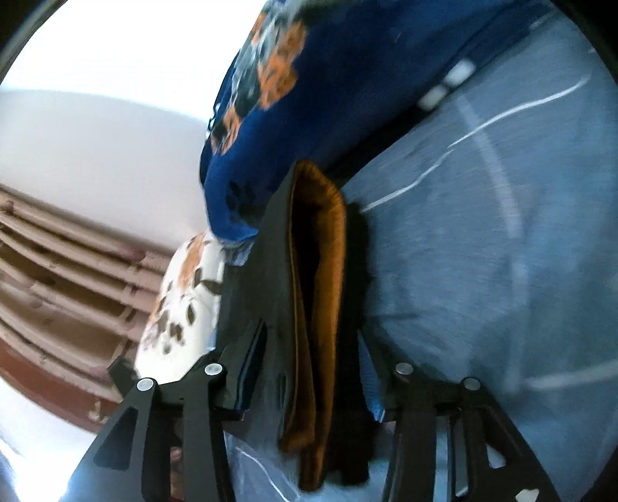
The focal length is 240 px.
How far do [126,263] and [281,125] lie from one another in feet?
3.25

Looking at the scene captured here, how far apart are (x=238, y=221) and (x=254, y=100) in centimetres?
15.7

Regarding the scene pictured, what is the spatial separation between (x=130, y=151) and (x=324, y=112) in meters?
0.55

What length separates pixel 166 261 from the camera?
901mm

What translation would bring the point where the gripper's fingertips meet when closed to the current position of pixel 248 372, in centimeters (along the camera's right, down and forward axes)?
(-2.3, 0.5, -4.8)

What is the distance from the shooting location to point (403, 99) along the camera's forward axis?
11.8cm

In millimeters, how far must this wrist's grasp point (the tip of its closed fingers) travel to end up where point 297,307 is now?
35

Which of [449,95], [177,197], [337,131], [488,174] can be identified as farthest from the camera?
[177,197]

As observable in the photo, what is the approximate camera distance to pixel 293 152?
0.18 m

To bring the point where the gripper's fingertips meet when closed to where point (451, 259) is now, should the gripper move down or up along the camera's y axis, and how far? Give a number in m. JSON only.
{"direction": "up", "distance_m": 0.038}

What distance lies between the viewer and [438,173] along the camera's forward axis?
0.347ft

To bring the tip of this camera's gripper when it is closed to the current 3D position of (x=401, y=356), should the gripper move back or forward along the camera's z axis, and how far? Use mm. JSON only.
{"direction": "back", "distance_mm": 31}

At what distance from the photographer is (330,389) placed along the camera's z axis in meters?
0.10

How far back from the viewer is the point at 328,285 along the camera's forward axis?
12.0cm

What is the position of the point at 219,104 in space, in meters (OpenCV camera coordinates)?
(-0.143, -0.256, 0.302)

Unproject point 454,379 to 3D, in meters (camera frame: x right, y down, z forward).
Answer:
(0.056, 0.044, 0.070)

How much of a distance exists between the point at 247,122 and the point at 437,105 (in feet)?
0.53

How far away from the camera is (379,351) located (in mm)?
89

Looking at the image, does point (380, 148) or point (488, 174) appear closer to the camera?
point (488, 174)

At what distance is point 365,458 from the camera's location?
8.7 cm

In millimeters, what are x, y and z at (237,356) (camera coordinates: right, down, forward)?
(-28, 37, 86)

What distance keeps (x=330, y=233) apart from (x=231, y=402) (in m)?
0.10

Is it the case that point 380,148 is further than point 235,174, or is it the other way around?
point 235,174

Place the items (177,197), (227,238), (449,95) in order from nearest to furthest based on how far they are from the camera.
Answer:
(449,95) → (227,238) → (177,197)

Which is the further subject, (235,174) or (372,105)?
(235,174)

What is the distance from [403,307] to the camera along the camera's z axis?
0.11m

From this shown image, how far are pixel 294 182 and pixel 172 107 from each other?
404 mm
